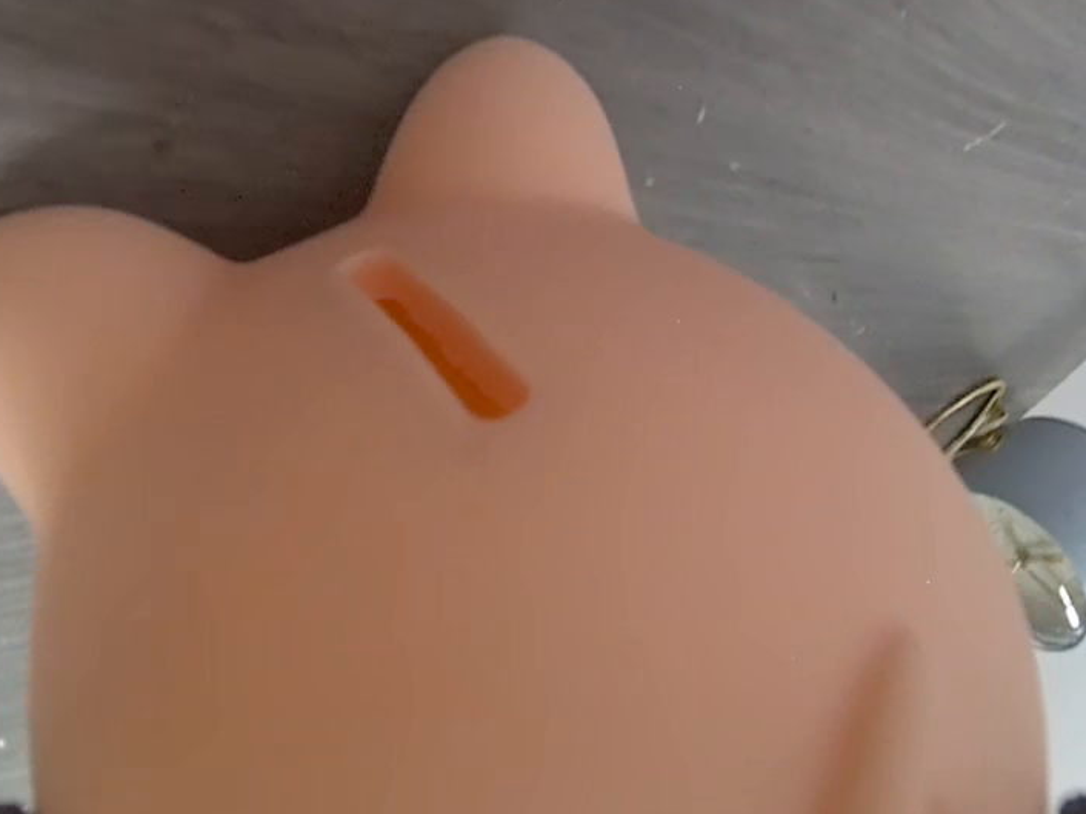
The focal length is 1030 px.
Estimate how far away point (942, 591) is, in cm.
9.0
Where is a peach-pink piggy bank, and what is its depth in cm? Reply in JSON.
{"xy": [542, 796], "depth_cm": 7.4}
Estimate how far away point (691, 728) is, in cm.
7.7
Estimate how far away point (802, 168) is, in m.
0.207
